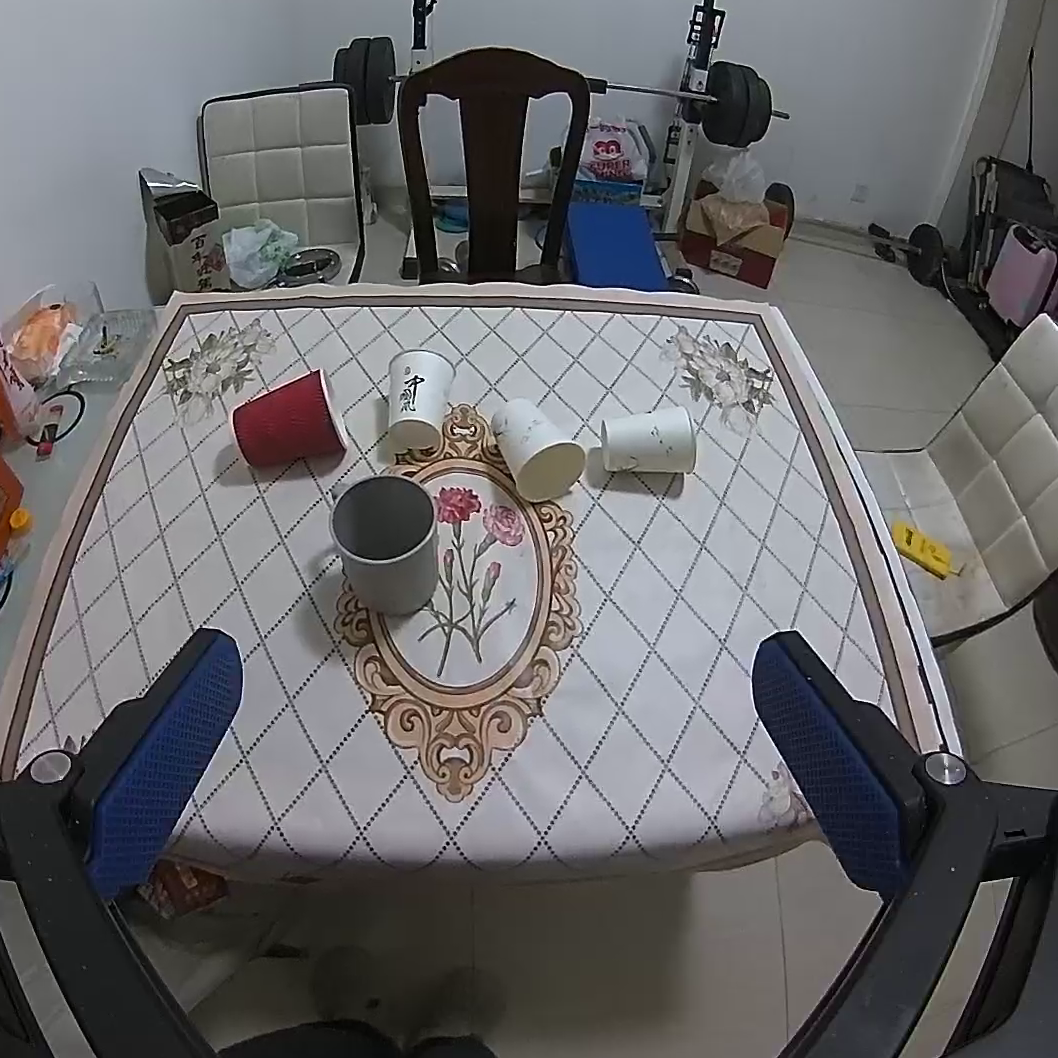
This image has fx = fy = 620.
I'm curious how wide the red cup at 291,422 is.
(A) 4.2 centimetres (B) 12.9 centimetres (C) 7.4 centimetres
C
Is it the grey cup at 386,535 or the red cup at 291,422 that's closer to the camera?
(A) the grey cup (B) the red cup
A
